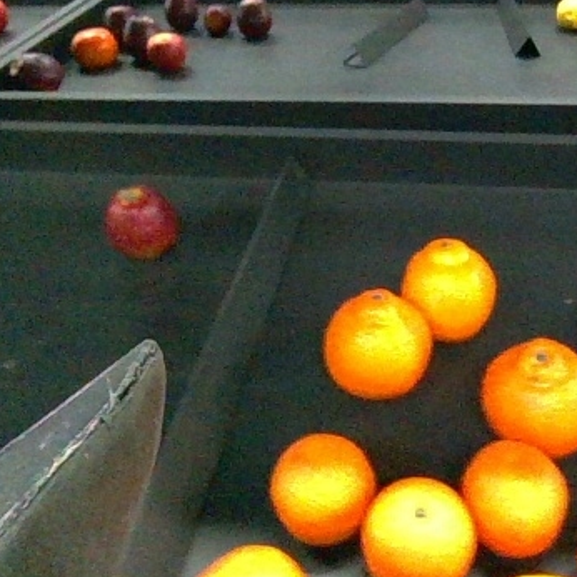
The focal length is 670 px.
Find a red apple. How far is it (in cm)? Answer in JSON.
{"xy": [139, 220], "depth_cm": 74.8}
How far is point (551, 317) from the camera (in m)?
0.685
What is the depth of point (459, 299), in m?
0.615
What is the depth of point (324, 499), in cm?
45.7
